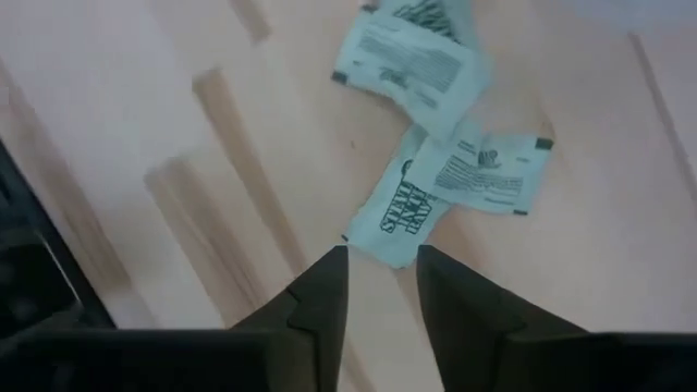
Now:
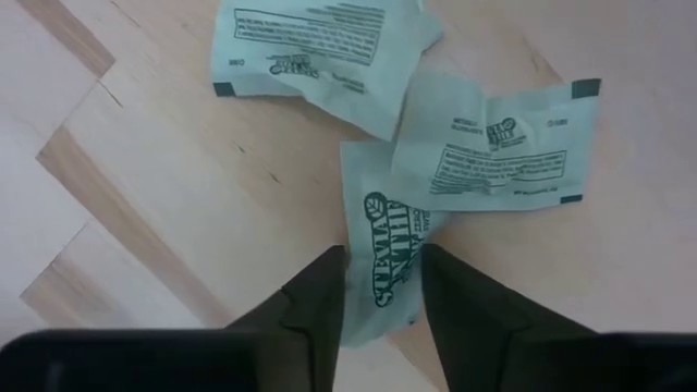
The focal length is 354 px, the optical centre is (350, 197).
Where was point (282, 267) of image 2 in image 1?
[335, 202]
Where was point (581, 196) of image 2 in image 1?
[527, 212]
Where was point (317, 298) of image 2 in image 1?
on the gripper
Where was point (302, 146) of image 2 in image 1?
[375, 129]
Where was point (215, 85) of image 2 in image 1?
[335, 73]
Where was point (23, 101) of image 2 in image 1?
[199, 41]
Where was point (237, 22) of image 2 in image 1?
[365, 38]
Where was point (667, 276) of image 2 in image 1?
[566, 274]
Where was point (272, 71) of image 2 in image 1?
[381, 77]
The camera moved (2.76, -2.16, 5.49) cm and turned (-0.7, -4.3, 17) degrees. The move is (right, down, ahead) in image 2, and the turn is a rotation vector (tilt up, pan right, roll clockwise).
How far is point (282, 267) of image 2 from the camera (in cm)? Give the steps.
Match in image 1: (335, 202)
Lens distortion: small
Without the rotation = (335, 202) rotated by (0.7, 4.3, -17) degrees = (363, 198)
Disparity in x = 363 - 282 = 81 px
Pixels from centre = 363 - 350 = 13 px
Depth = (focal length * move right - pixels from centre * move ahead) / disparity = (354 * 2.76 - 13 * 5.49) / 81 = (977.04 - 71.37) / 81 = 905.67 / 81 = 11.2 cm
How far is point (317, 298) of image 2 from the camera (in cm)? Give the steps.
Match in image 1: it moves with the camera, so can't triangulate
Depth ≈ 7.0 cm
